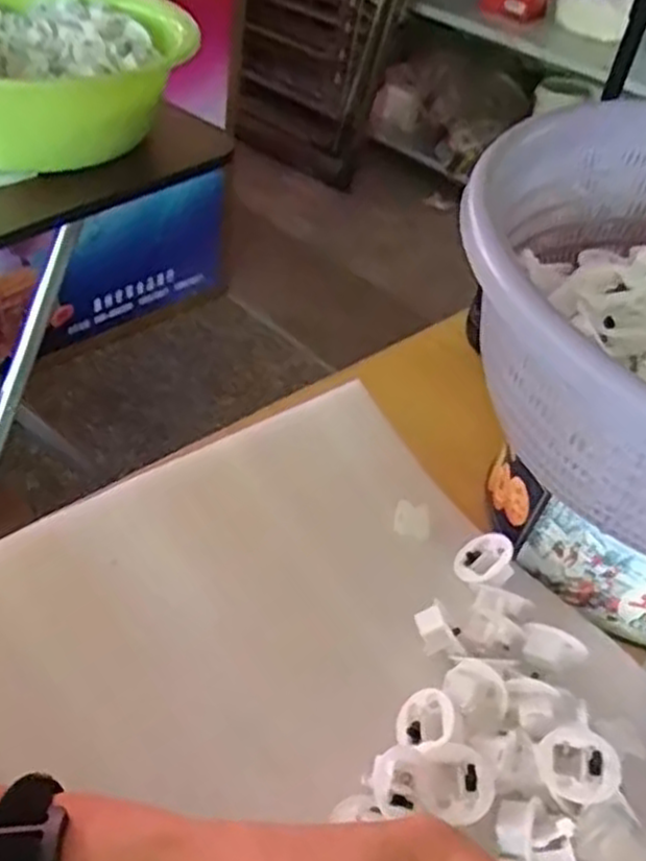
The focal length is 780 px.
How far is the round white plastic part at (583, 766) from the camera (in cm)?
34.2
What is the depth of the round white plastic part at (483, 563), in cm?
43.2
